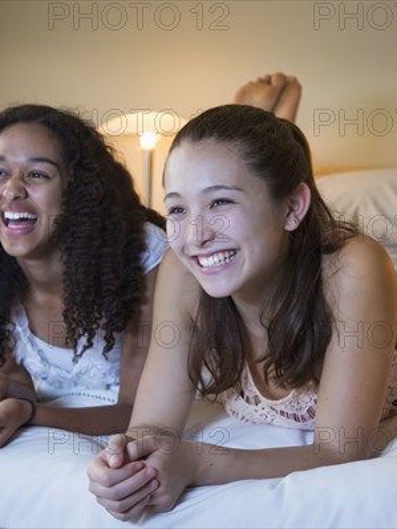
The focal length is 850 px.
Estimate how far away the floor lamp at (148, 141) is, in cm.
283.4
